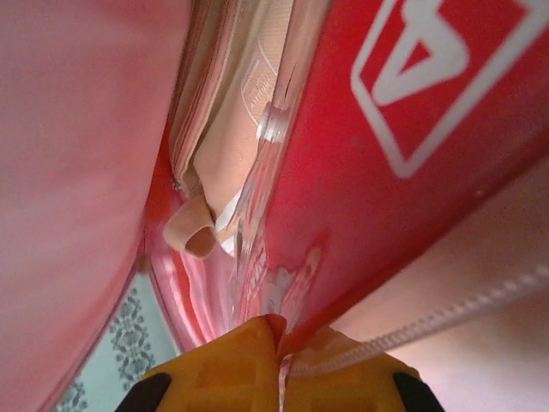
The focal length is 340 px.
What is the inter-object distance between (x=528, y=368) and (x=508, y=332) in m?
0.014

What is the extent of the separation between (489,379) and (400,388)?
0.355ft

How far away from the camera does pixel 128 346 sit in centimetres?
68.8

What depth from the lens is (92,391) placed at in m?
0.643

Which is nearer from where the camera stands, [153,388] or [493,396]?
[153,388]

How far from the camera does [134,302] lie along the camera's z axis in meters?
0.709

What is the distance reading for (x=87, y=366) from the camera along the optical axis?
647 millimetres

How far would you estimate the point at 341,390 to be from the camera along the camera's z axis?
0.202 ft

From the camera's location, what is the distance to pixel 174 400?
0.056 metres

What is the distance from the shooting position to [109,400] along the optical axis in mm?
655

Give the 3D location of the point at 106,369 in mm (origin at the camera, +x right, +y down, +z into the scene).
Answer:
(-333, 317, 662)

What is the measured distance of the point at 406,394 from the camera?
2.24 inches

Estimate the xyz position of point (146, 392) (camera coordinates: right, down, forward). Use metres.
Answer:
(-0.022, 0.032, 0.058)

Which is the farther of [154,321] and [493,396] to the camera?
[154,321]

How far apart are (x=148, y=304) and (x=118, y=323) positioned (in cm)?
6.7

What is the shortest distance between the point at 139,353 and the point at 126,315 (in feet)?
0.272

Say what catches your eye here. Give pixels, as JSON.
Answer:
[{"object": "red packet", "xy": [412, 172]}]

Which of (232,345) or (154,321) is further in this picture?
(154,321)
